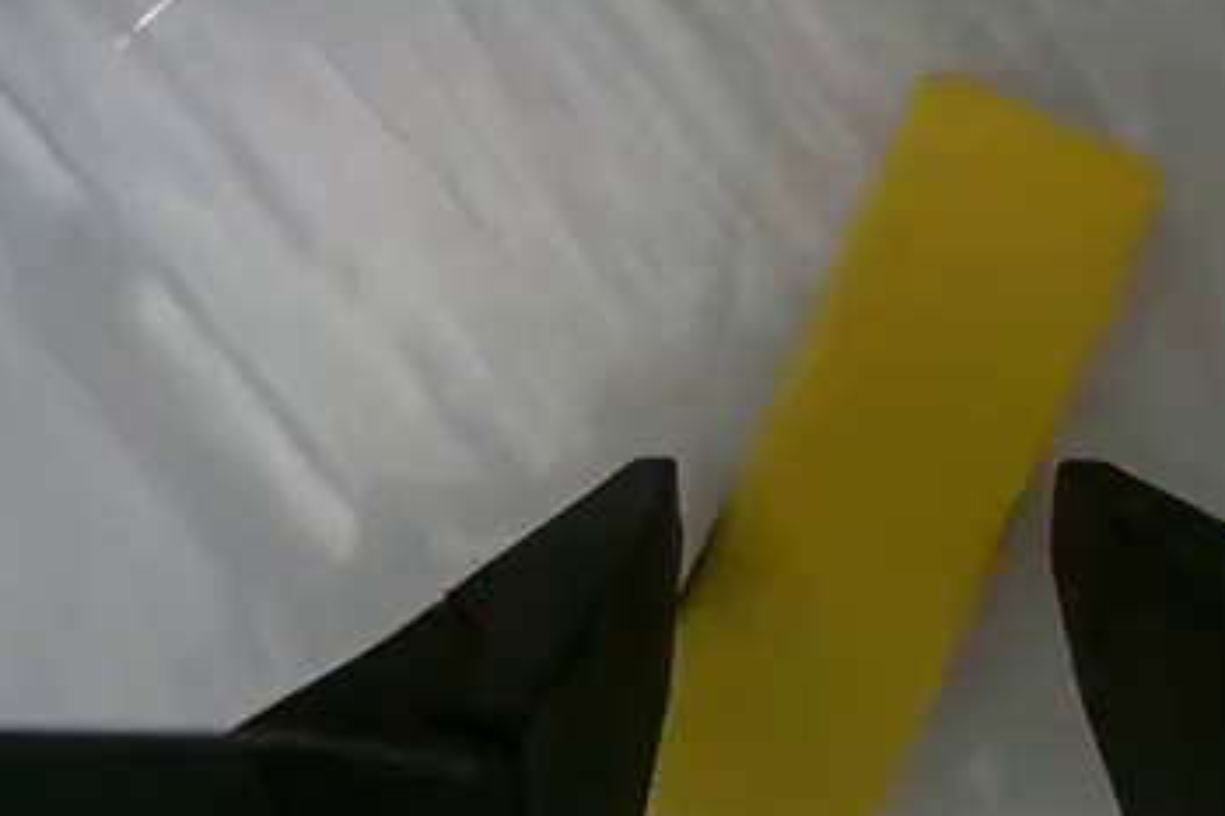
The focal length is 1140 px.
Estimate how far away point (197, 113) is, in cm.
12.8
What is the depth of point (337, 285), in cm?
12.6
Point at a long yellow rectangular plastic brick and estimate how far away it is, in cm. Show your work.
Pixel: (971, 306)
Endpoints: (764, 427), (998, 537)
Size in pixels = √((998 - 764)² + (537 - 427)²) = 259 px
Real size ≈ 2.4 cm
Depth = focal length · real size / size in pixels = 1140 · 2.4 / 259 = 10.6 cm
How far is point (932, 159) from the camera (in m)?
0.108
